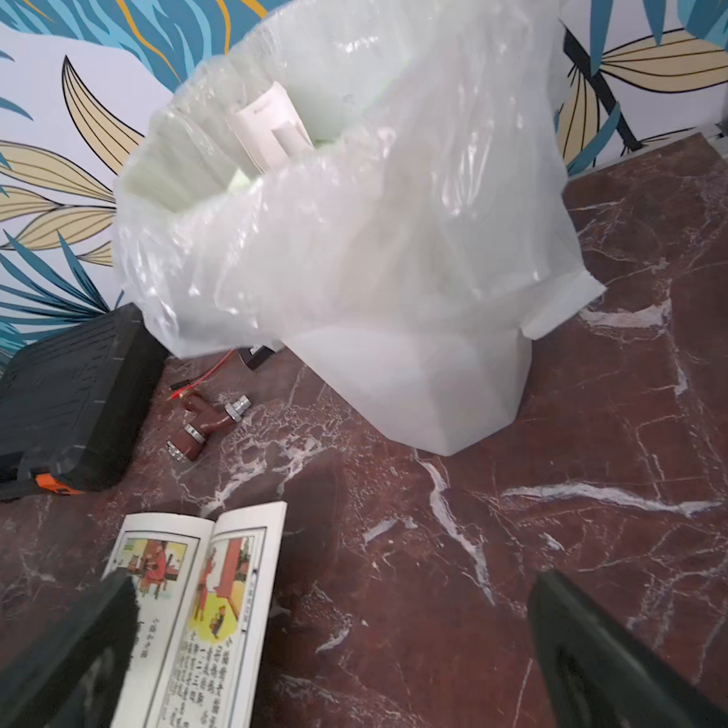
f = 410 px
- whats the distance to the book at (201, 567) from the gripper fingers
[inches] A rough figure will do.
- 14 inches
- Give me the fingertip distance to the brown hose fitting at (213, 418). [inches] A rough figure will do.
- 17 inches
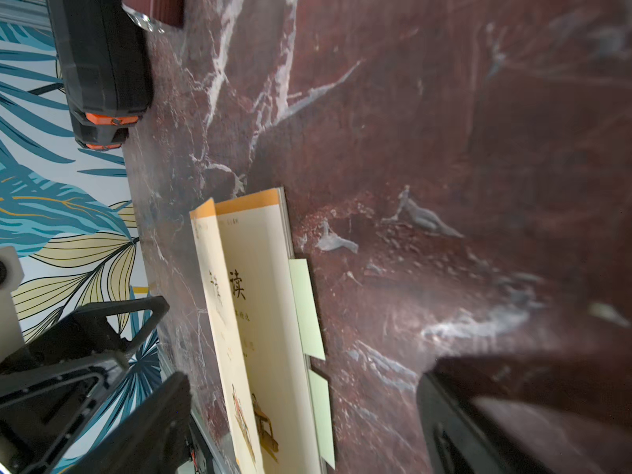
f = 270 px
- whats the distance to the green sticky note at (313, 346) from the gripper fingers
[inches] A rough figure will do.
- 2 inches
